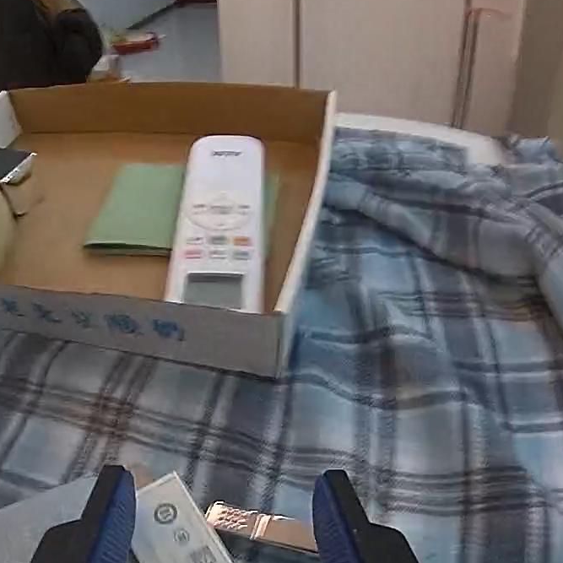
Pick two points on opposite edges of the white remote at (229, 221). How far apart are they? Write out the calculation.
Actual size ≈ 4.2 cm
Edges: (178, 214), (266, 226)
Size in pixels = √((266 - 178)² + (226 - 214)²) = 89 px
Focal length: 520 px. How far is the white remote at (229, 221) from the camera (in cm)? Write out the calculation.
Depth = focal length · actual size / size in pixels = 520 · 4.2 / 89 = 24.5 cm
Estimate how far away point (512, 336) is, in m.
0.21
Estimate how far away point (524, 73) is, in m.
1.11
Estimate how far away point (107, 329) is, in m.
0.21
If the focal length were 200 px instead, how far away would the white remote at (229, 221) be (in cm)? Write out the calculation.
Depth = focal length · actual size / size in pixels = 200 · 4.2 / 89 = 9.4 cm
